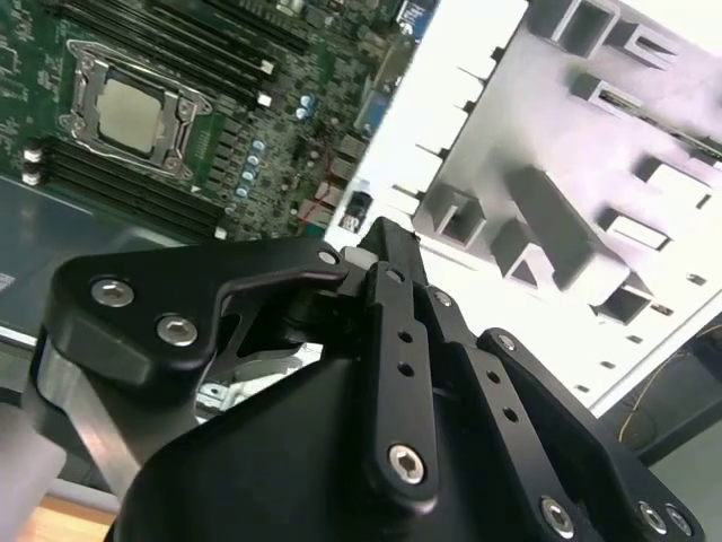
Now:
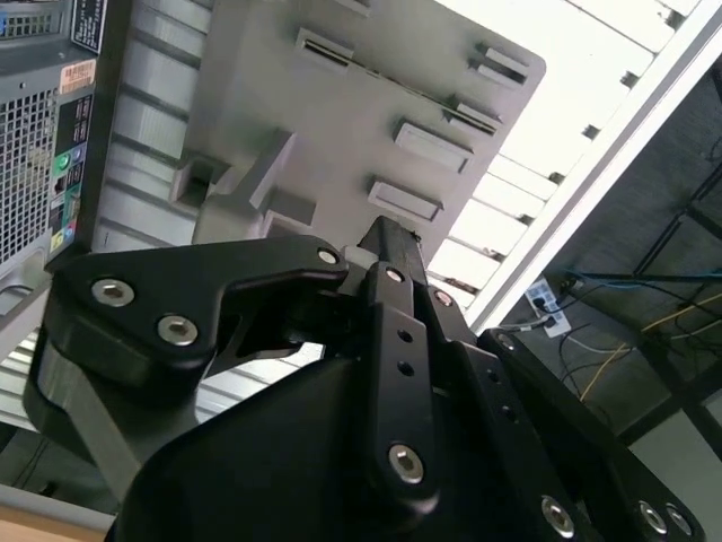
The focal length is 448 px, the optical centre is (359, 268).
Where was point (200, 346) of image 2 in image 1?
on the gripper
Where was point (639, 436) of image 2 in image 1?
[684, 440]
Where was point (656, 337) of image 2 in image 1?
[710, 342]
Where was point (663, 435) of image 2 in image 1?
[713, 438]
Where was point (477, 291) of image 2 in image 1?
[671, 313]
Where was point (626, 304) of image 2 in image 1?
hidden
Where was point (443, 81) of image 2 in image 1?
[702, 126]
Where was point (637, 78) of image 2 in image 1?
out of view
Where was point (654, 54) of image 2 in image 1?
out of view
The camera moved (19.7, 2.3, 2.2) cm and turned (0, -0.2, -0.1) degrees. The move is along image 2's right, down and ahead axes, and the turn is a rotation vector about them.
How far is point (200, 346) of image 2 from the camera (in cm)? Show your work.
Match in image 1: it moves with the camera, so can't triangulate
Depth by eye ≈ 7.1 cm
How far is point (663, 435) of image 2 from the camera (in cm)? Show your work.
Match in image 1: (713, 438)
Lens distortion: small
With the camera's turn undone = (713, 438) rotated by (0, 0.2, 0.1) degrees = (715, 439)
Parallax in x = 715 - 663 = 52 px
Pixels from centre = 715 - 359 = 356 px
Depth = (focal length × move right - pixels from centre × move ahead) / parallax = (448 × 19.7 - 356 × 2.2) / 52 = (8825.6 - 783.2) / 52 = 8042.4 / 52 = 154.7 cm
